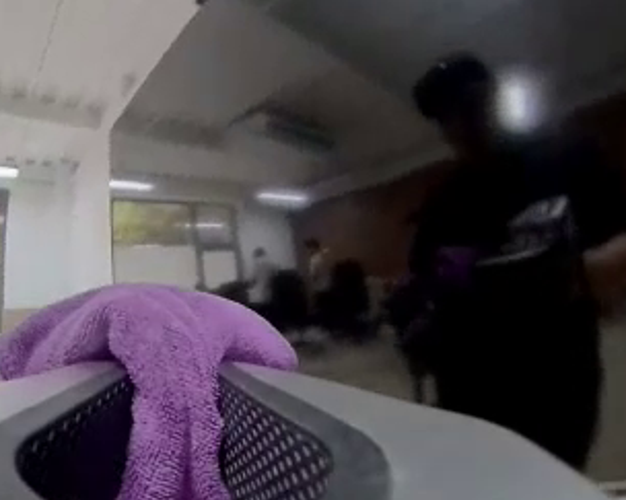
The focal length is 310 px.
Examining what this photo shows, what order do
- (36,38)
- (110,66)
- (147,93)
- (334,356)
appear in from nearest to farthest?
(334,356), (147,93), (36,38), (110,66)

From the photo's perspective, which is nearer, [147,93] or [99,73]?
[147,93]

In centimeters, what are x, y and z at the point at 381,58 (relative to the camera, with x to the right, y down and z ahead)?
(7.8, -17.8, 28.3)

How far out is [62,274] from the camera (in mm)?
3015

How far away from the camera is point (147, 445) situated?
0.260ft

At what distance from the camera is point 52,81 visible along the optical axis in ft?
5.61

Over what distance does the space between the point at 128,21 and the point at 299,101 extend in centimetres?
214.9

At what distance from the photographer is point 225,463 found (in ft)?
0.31

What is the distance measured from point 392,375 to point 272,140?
0.939 feet

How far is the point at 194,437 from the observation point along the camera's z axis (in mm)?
87

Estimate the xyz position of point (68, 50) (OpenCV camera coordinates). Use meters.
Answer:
(-1.687, -1.488, 1.494)

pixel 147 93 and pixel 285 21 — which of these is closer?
pixel 285 21

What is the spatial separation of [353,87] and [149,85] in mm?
524

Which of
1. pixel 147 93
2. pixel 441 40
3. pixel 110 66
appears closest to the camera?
pixel 441 40

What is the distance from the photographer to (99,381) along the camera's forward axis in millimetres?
71

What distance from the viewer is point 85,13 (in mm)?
1274

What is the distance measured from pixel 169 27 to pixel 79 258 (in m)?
2.52

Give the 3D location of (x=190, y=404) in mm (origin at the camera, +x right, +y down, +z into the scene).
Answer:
(-34, 49, 88)

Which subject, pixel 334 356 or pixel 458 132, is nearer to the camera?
pixel 458 132

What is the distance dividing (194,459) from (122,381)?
0.04 meters

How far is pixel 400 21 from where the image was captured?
0.876 feet

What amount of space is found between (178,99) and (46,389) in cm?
57.5

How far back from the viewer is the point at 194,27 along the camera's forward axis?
463 millimetres
